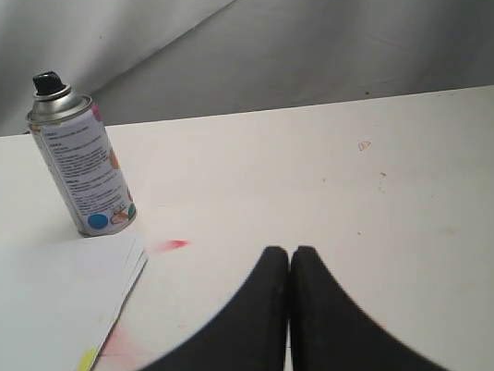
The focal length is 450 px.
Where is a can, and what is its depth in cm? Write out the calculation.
Pixel: (81, 162)
Opposite edges: (41, 74), (118, 233)
Span in the image = √((118 − 41)² + (233 − 74)²) = 177 px
Actual span ≈ 16.6 cm
Distance from the camera = focal length × actual span ÷ span in the image = 450 × 16.6 ÷ 177 = 42.2 cm
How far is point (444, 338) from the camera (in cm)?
31.7
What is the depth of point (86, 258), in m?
0.44
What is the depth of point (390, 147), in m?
0.54
